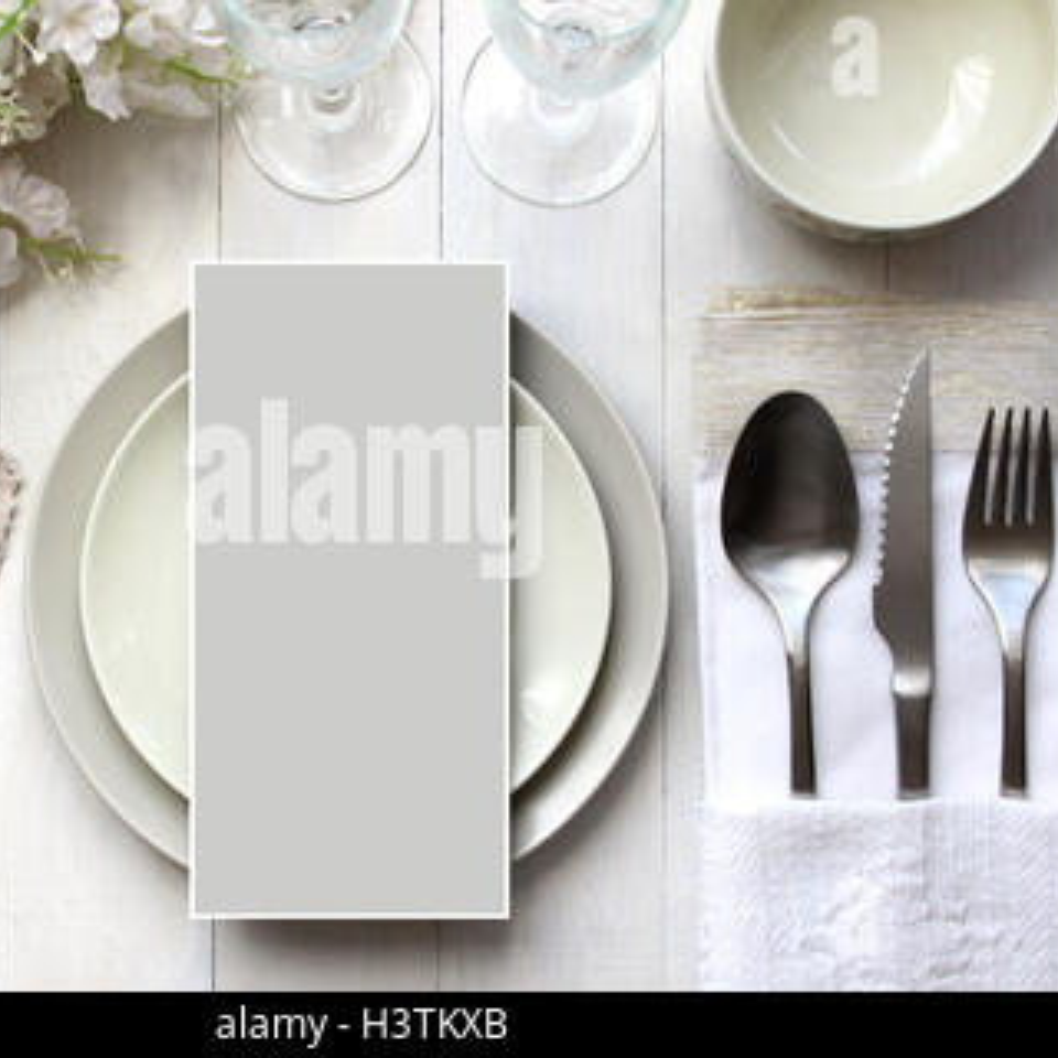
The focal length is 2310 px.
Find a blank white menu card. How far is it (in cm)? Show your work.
Pixel: (348, 590)
Edges: (348, 266), (348, 914)
Apparent size = 914 - 266 = 648 px
True size ~ 24.7 cm
Distance = focal length * true size / apparent size = 2310 * 24.7 / 648 = 88.1 cm
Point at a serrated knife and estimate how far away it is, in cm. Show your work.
Pixel: (910, 573)
Edges: (907, 795), (924, 355)
Apparent size = sqrt((924 - 907)**2 + (795 - 355)**2) = 440 px
True size ~ 17.2 cm
Distance = focal length * true size / apparent size = 2310 * 17.2 / 440 = 90.3 cm
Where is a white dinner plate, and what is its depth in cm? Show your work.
Pixel: (593, 719)
Edges: (24, 586), (666, 593)
Apparent size = sqrt((666 - 24)**2 + (593 - 586)**2) = 642 px
True size ~ 25.1 cm
Distance = focal length * true size / apparent size = 2310 * 25.1 / 642 = 90.3 cm
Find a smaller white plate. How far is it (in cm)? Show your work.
Pixel: (160, 596)
Edges: (81, 583), (610, 603)
Apparent size = sqrt((610 - 81)**2 + (603 - 583)**2) = 529 px
True size ~ 20.7 cm
Distance = focal length * true size / apparent size = 2310 * 20.7 / 529 = 90.4 cm
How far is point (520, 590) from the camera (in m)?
0.905
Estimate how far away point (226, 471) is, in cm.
88.4
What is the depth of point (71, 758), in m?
0.931
